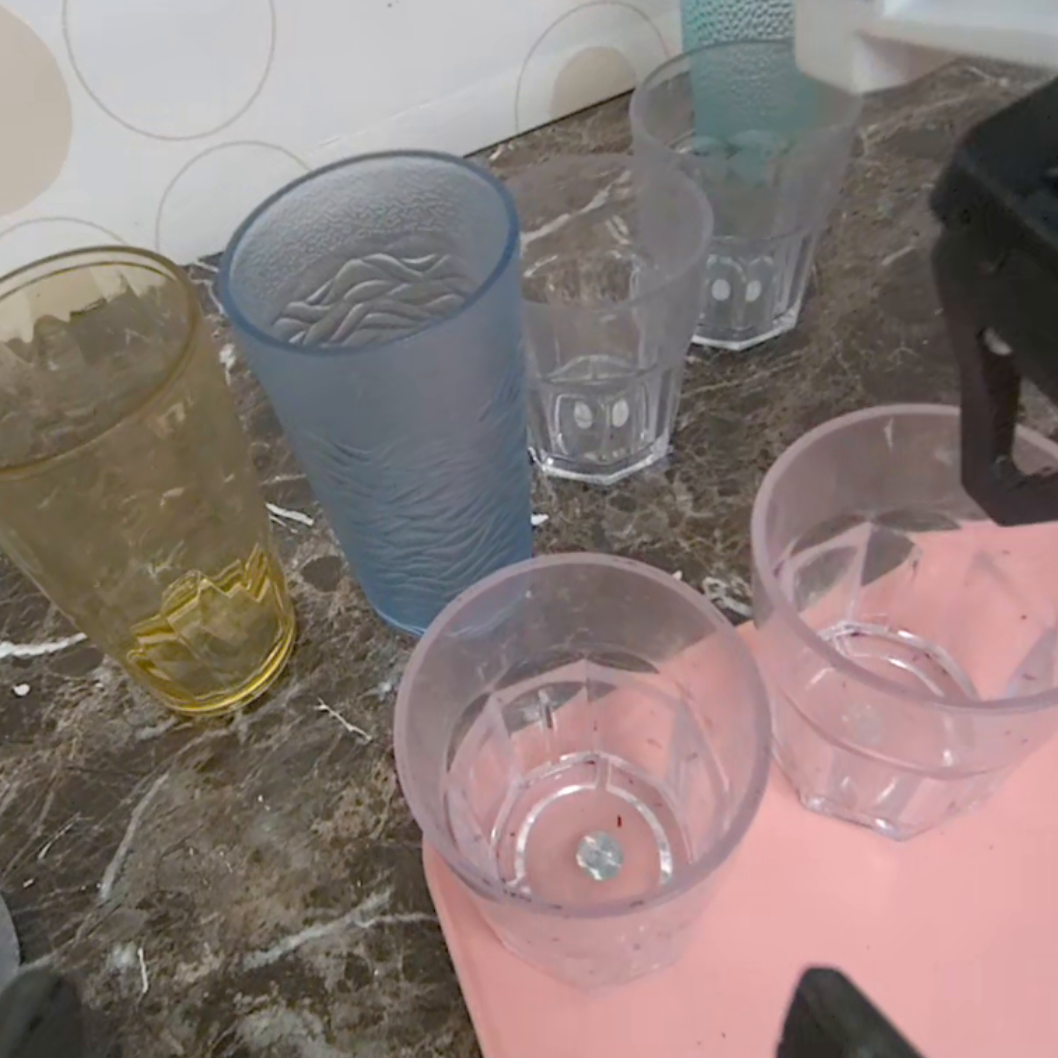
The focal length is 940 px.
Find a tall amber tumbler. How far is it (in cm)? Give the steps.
Position in the image: (77, 462)
Edge pixels: (28, 572), (227, 392)
Size in the image = √((227 - 28)² + (572 - 392)²) = 268 px
Real size ≈ 7.0 cm
Depth = focal length × real size / size in the image = 940 × 7.0 / 268 = 24.6 cm
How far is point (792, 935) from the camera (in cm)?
25.8
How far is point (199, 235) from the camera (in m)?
0.546
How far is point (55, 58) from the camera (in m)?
0.465
